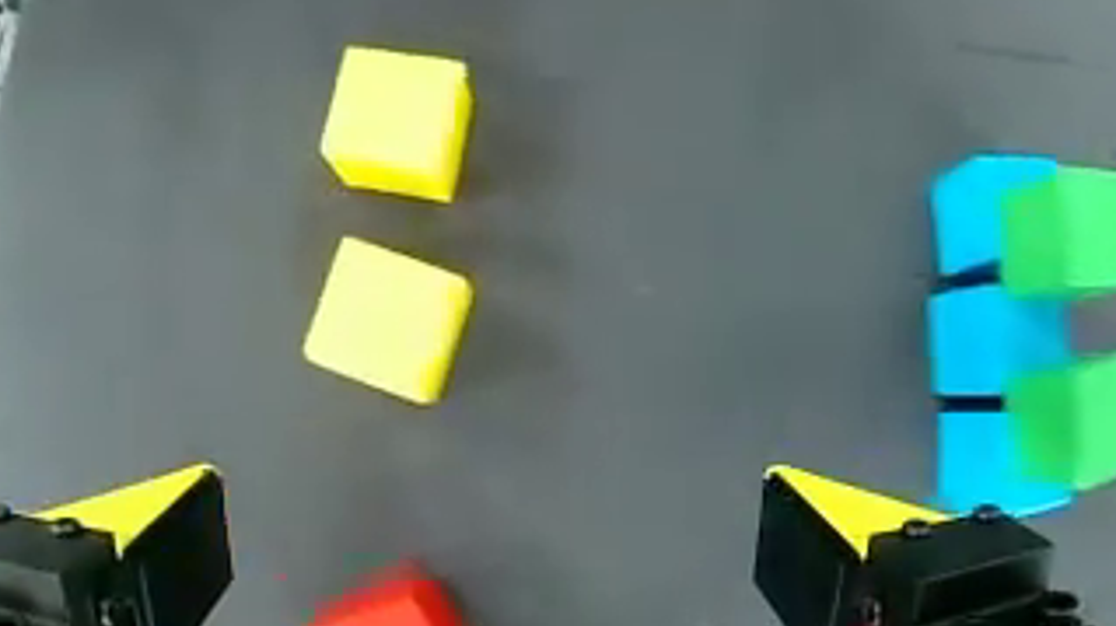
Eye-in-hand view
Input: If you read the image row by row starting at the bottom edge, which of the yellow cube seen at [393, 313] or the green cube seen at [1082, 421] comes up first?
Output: the green cube
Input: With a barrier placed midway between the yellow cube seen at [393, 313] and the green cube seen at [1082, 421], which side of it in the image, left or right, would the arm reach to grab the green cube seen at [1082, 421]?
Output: right
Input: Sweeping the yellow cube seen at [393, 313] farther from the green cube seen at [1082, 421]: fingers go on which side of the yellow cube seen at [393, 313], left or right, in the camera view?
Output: right
